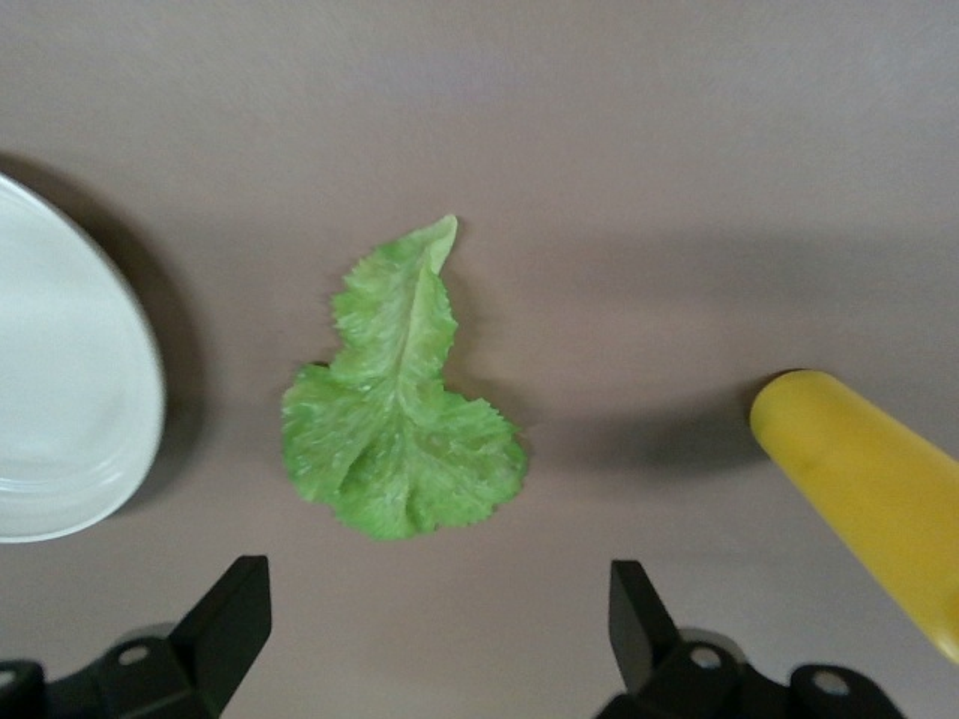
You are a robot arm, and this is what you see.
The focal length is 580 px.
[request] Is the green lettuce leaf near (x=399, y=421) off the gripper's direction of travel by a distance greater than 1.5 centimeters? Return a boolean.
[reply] true
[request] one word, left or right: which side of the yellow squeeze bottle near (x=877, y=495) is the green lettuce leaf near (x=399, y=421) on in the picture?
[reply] left
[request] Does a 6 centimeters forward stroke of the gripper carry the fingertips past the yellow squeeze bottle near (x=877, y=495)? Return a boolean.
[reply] true
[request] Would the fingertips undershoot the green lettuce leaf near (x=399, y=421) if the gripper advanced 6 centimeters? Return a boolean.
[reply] true
